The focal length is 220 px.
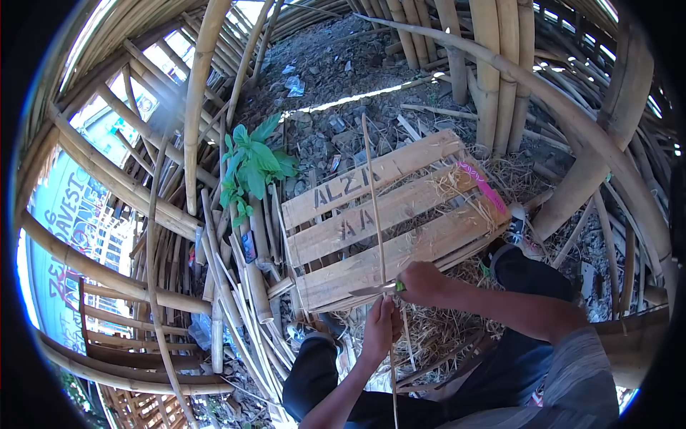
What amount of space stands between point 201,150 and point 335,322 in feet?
5.904

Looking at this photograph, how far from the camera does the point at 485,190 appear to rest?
0.492 metres

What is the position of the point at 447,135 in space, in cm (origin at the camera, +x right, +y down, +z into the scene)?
(29.7, -23.2, 60.5)

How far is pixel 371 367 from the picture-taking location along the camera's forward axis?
0.301 meters

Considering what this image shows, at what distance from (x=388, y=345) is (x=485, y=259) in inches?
22.11

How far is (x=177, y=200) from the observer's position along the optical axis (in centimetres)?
124.3

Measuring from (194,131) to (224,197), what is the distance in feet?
1.805

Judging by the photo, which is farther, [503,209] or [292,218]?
[292,218]

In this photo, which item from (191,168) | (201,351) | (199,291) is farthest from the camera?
(199,291)

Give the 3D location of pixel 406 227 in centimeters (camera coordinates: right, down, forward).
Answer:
(22.2, 6.6, 86.5)

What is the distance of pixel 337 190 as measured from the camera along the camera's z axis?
641mm

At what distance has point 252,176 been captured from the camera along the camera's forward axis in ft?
3.435

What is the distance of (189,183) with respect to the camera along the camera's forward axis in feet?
2.901

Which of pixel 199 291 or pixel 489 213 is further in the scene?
pixel 199 291

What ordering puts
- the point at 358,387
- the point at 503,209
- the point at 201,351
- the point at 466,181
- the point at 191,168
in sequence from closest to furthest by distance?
the point at 358,387
the point at 503,209
the point at 466,181
the point at 191,168
the point at 201,351

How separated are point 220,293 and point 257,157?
746 mm

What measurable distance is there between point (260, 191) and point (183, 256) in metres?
0.942

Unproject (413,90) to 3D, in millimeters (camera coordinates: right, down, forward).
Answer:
(423, -810, 1280)

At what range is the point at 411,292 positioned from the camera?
0.366 metres

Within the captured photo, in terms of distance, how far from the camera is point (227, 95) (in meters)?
1.929

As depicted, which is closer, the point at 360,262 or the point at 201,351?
the point at 360,262

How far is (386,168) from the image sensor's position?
2.040 ft

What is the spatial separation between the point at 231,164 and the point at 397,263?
1.072 m
